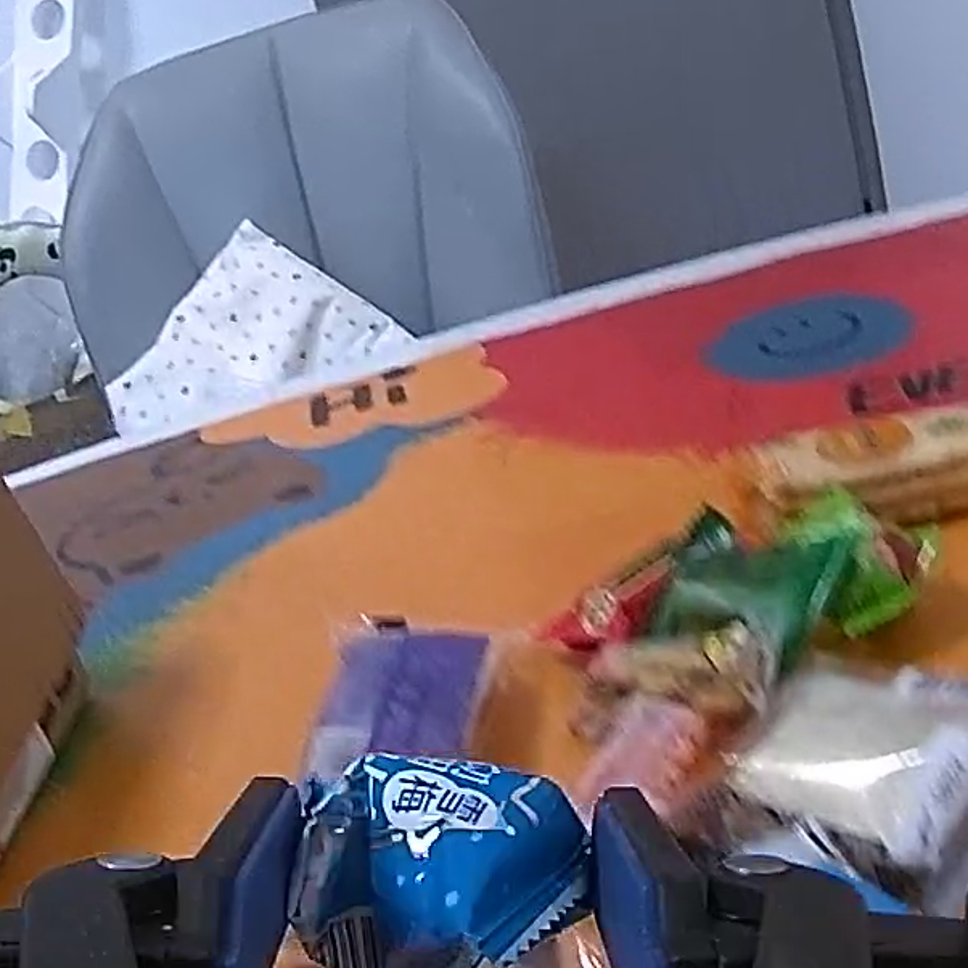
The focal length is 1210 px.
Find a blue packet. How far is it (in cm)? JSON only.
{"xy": [439, 867], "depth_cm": 12.3}
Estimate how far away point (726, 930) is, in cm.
9.5
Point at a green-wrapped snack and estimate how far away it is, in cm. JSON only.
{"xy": [780, 590], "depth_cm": 30.8}
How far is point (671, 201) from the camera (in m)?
2.050
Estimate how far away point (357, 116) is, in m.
1.110
